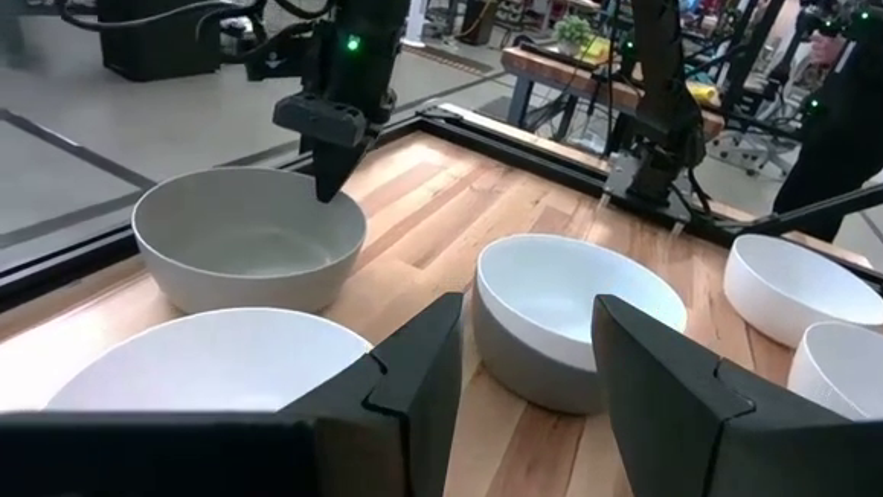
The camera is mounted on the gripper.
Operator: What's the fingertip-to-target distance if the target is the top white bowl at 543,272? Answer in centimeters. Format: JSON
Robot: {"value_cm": 31.9}
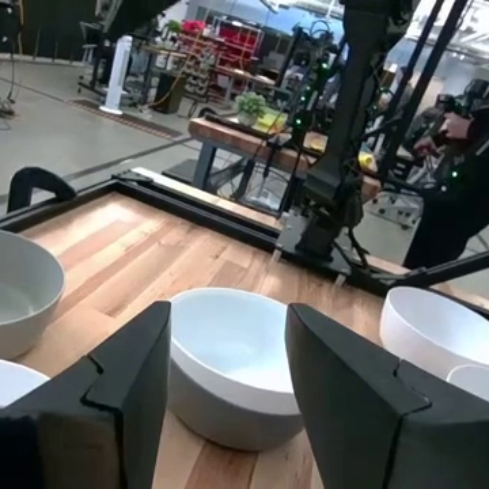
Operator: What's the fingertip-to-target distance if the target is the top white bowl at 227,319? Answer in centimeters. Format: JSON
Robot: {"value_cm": 32.8}
